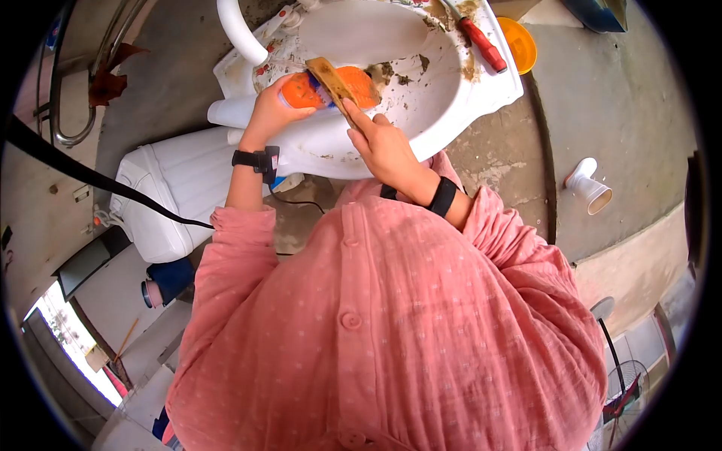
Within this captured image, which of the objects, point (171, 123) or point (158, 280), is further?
point (158, 280)

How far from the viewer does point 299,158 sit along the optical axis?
0.494 meters

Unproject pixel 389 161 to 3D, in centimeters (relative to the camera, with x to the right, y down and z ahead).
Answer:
(5.0, -6.5, 29.4)

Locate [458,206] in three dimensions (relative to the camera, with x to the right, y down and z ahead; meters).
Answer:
(0.139, -0.006, 0.277)

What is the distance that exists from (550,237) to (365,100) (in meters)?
1.394

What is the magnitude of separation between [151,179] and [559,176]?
1.783 m

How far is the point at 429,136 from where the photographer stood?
1.316 feet

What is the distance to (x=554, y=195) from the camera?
2.932ft

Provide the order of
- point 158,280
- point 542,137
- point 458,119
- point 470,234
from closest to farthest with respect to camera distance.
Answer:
point 470,234, point 458,119, point 542,137, point 158,280

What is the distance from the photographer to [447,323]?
0.145 meters

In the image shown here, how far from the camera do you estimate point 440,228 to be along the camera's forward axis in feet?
0.758

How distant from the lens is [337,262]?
21.9cm

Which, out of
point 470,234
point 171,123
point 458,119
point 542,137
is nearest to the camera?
point 470,234

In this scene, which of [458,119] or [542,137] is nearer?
[458,119]

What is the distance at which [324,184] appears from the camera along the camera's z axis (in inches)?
54.64

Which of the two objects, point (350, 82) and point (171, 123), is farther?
point (171, 123)

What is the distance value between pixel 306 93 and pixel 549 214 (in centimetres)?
143.3

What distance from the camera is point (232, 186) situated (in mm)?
325

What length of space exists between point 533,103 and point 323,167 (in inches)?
43.62

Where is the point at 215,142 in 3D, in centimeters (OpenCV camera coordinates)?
(-50.3, -25.3, 72.3)

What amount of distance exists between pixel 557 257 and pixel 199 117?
2.973ft

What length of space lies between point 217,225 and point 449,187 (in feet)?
1.087

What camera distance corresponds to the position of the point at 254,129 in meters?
0.329
